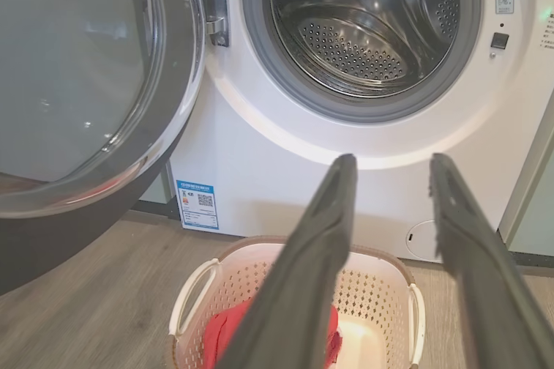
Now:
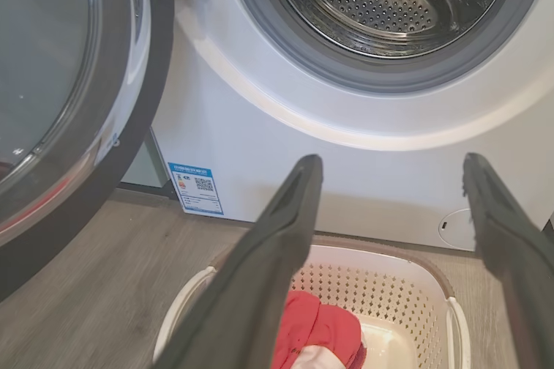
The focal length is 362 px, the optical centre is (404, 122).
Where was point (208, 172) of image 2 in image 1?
[210, 189]
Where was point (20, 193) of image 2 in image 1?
[109, 172]
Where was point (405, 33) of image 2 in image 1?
[380, 80]
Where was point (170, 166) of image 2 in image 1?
[177, 184]
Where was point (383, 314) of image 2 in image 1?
[357, 312]
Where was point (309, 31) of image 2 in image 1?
[304, 73]
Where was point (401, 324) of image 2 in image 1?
[372, 321]
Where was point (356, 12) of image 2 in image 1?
[340, 63]
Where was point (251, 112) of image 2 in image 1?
[253, 136]
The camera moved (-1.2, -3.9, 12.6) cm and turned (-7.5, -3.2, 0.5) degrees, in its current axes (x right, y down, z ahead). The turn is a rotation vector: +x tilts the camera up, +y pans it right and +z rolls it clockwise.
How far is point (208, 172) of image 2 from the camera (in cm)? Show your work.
Same point in image 1: (210, 189)
Lens distortion: small
With the camera's turn undone = (210, 189) rotated by (7.5, 3.2, -0.5) degrees = (238, 141)
Disparity in y = 141 - 172 = -31 px
Pixels from centre = 141 - 122 = 19 px
Depth = (focal length * move down - pixels from centre * move ahead) / disparity = (362 * (-3.9) - 19 * 12.6) / (-31) = (-1411.8 - 239.4) / (-31) = -1651.2 / (-31) = 53.3 cm
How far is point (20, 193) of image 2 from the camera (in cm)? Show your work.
Same point in image 1: (109, 172)
Lens distortion: too large to triangulate
Estimated depth ≈ 20.8 cm
